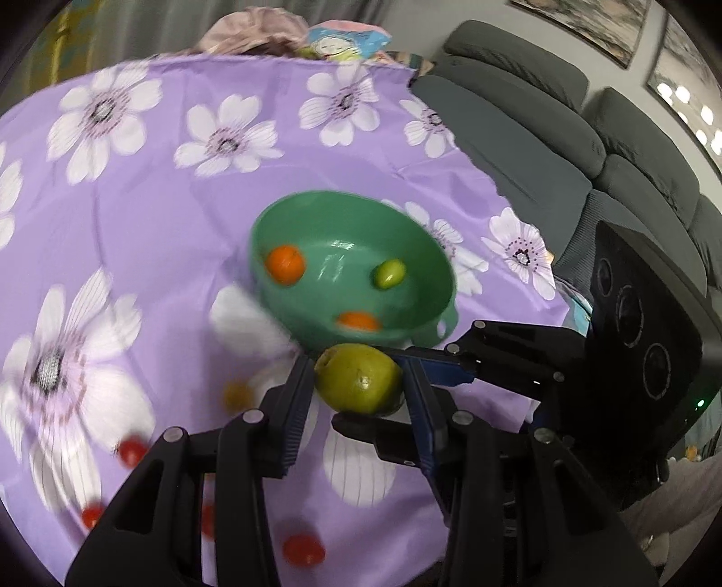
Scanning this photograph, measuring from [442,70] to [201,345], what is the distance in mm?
1107

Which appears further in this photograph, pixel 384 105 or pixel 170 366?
pixel 384 105

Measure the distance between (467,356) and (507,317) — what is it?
12.76 inches

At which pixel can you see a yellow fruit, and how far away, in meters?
(237, 395), 0.186 meters

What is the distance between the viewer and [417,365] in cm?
11.2

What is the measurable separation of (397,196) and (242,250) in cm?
38.5

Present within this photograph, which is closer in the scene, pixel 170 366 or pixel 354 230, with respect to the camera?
pixel 170 366

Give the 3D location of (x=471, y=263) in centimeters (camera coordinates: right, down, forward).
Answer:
(20.2, -6.1, 48.3)

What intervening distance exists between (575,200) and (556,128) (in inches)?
10.07

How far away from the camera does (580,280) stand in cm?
64.4

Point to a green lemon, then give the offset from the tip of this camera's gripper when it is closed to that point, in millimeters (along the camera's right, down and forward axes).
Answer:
[359, 378], offset (-1, -1, -20)

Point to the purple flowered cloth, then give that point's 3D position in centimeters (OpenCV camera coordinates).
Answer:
(149, 216), at (-29.0, -10.8, 28.5)

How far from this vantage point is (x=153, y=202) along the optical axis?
0.30 metres

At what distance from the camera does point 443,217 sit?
58.5cm

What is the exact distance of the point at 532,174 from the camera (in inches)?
24.03

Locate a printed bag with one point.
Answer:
[347, 40]

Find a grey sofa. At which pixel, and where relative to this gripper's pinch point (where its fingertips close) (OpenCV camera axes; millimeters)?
(541, 135), offset (563, -540, 496)

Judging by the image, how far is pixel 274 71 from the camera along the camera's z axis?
428mm

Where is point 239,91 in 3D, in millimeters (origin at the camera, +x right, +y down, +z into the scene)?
(-257, -429, 422)

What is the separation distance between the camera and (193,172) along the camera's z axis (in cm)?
37.6

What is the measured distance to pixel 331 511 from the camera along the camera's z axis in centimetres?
16.0

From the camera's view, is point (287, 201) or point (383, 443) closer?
point (383, 443)

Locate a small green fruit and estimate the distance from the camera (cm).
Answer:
(389, 273), 32.2 cm
